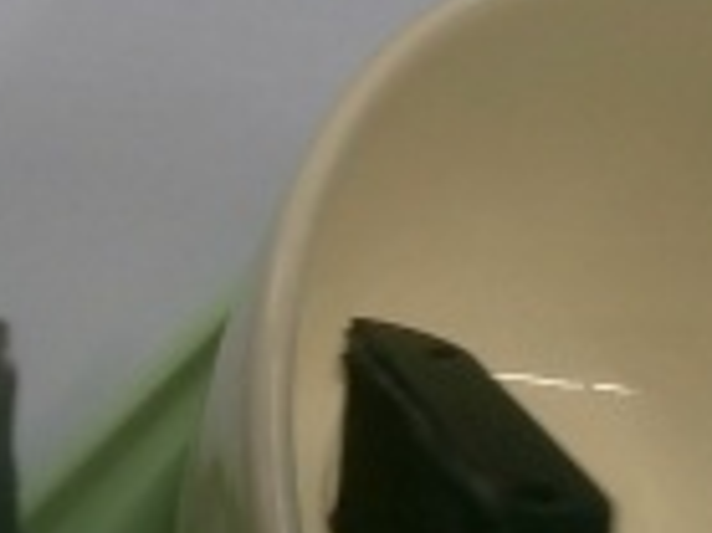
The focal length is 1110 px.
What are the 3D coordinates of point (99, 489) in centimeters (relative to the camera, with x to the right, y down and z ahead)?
(-3.0, 2.7, 13.0)

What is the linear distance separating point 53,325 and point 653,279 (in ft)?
0.245

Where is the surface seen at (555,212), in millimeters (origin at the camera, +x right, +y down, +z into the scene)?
(22, -6, 138)

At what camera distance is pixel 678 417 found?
15.6 cm

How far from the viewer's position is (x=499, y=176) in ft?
0.420

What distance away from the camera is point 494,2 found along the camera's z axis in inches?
4.14

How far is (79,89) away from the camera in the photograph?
0.164 m

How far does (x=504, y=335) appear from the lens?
0.497 feet

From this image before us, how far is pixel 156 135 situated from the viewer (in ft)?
0.547

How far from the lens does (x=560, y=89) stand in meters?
0.119

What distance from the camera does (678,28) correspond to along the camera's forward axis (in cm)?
11.6

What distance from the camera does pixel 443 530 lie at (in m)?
0.076

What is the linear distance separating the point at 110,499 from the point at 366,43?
99 millimetres

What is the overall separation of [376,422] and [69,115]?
93 mm

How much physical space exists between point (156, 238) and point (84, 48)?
0.110ft

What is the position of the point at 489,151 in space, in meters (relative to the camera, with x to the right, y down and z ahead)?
(0.013, -0.012, 0.124)
